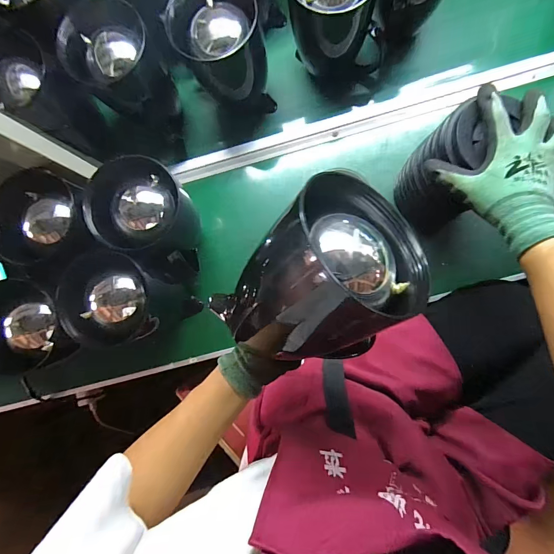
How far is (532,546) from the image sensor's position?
0.54m

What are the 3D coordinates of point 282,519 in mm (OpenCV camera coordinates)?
(4, 165, 224)

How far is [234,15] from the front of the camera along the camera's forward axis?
472 millimetres

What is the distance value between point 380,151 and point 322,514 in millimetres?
566

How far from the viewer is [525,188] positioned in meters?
0.32

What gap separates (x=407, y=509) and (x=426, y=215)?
0.44m

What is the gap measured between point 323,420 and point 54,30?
0.65 metres

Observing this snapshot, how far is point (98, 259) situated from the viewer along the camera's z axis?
484 millimetres

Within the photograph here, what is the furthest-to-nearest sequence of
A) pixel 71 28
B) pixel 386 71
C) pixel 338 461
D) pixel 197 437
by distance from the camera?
pixel 386 71 > pixel 71 28 > pixel 197 437 > pixel 338 461

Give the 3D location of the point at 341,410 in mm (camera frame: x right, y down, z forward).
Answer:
(88, 178, 431)

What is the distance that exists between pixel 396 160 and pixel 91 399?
796mm

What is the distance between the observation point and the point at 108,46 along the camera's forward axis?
1.637ft

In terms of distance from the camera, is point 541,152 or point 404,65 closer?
point 541,152

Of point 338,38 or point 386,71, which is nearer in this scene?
point 338,38

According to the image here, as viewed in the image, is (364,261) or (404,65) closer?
(364,261)

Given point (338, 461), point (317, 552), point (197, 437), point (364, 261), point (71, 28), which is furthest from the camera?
point (71, 28)

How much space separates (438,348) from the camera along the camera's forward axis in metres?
0.48

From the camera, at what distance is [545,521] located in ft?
1.75

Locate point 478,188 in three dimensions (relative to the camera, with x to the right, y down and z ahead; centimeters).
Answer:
(22.3, -9.7, 34.7)

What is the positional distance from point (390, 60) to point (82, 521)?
2.474 ft

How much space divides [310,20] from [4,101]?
1.589ft

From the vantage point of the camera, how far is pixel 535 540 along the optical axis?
1.756ft

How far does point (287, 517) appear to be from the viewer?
0.23 meters
